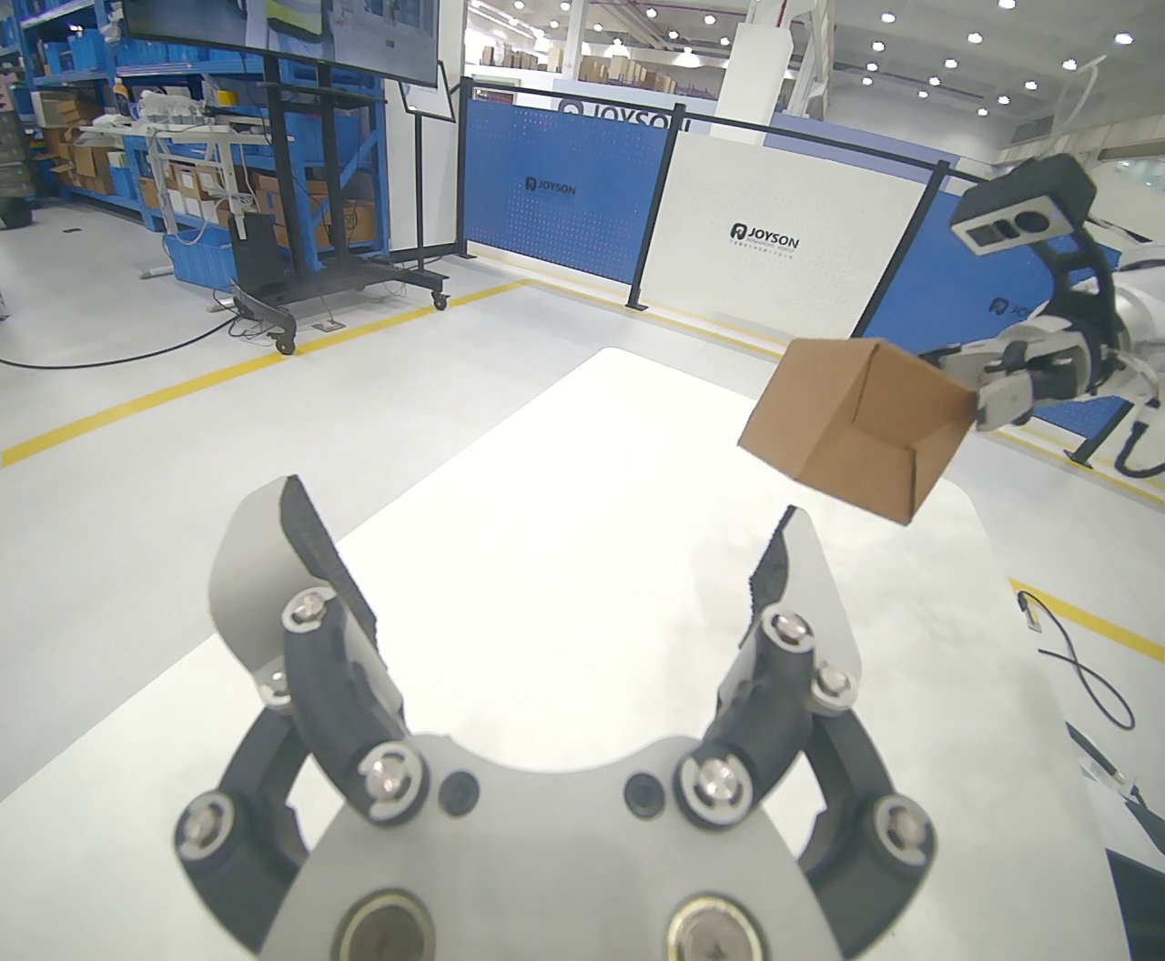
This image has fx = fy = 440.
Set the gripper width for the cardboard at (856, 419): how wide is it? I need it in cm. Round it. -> Somewhere near 11 centimetres.
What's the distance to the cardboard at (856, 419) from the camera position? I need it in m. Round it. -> I'd say 0.23 metres.
